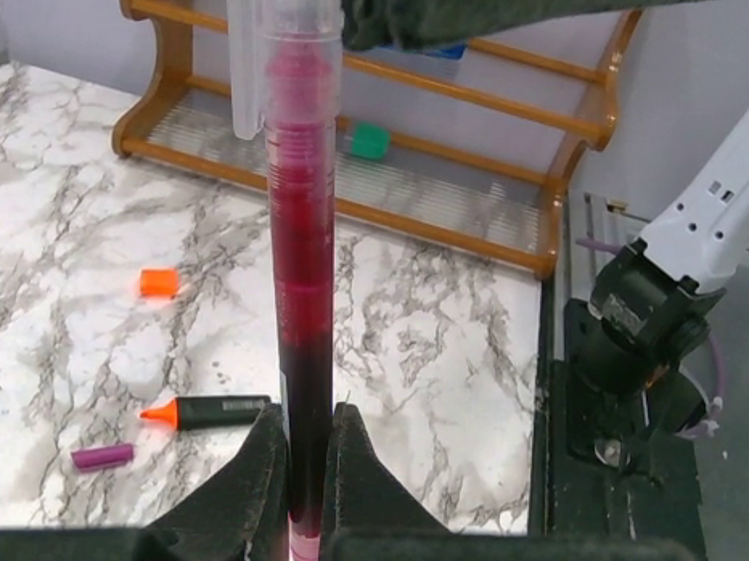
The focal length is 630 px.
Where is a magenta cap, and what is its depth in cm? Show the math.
Pixel: (90, 460)
Endpoints: (74, 462), (132, 453)
Span in the image = sqrt((132 - 74)^2 + (462 - 453)^2) = 59 px
True span: about 4.0 cm
Distance = focal length * true span / span in the image = 630 * 4.0 / 59 = 42.7 cm
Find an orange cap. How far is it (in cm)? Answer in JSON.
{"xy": [158, 283], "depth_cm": 56.6}
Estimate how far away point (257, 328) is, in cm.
56.4
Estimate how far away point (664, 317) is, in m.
0.48
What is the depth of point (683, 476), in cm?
52.8
